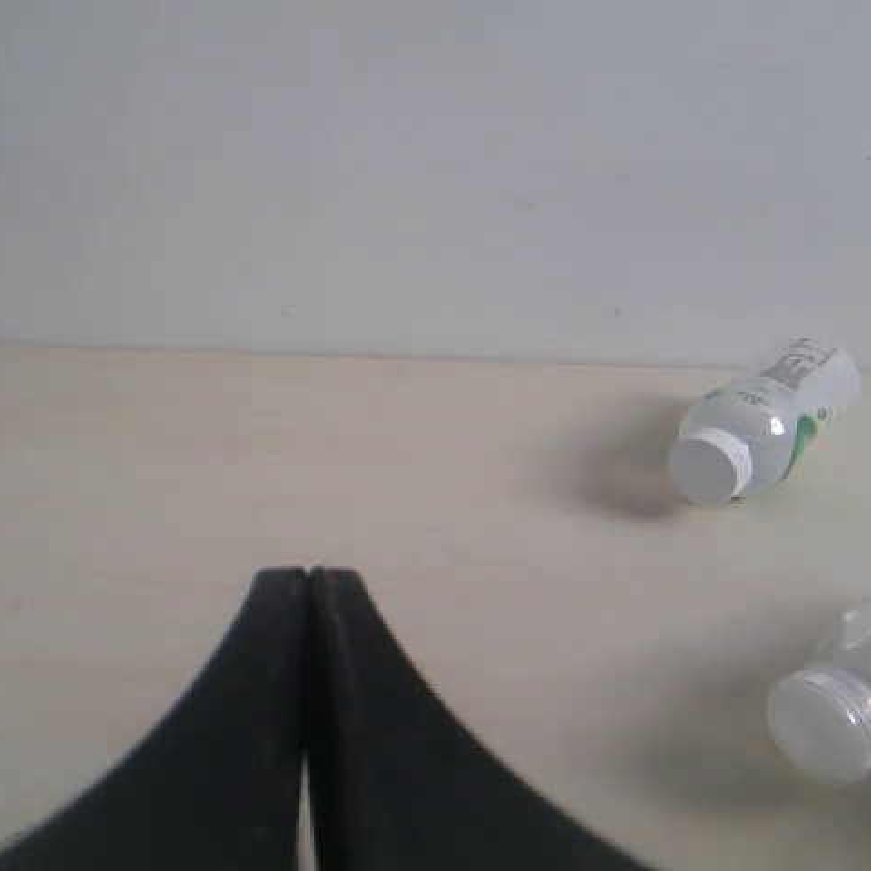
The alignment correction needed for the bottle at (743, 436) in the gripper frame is 0.239 m right and 0.124 m down.
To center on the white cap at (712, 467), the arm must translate right.
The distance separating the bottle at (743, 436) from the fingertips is 0.447 m.
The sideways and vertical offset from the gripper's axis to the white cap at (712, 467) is 0.219 m right and 0.137 m down.
